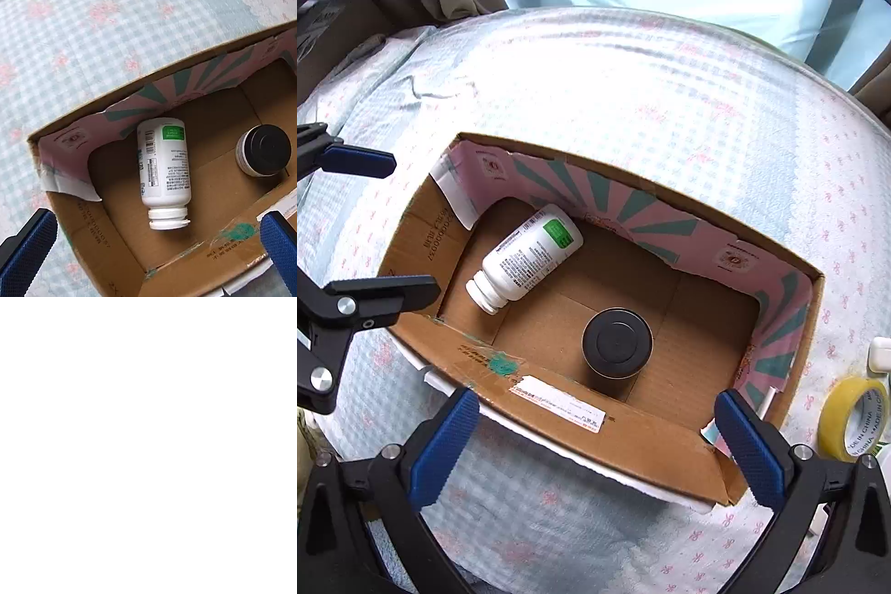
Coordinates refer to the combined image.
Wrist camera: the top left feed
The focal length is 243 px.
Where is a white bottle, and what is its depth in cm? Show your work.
Position in the image: (164, 167)
Edge pixels: (159, 117), (169, 229)
Span in the image = sqrt((169 - 159)^2 + (229 - 117)^2) = 112 px
Physical span ≈ 11.0 cm
Depth = focal length * physical span / span in the image = 243 * 11.0 / 112 = 23.9 cm
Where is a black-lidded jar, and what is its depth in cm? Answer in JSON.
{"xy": [264, 150], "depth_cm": 22.6}
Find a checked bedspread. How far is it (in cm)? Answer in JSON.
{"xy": [81, 21], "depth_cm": 28.4}
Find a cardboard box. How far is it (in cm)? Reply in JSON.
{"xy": [191, 280], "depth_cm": 18.1}
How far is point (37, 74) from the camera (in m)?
0.278
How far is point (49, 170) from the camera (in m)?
0.186
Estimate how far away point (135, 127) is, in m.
0.253
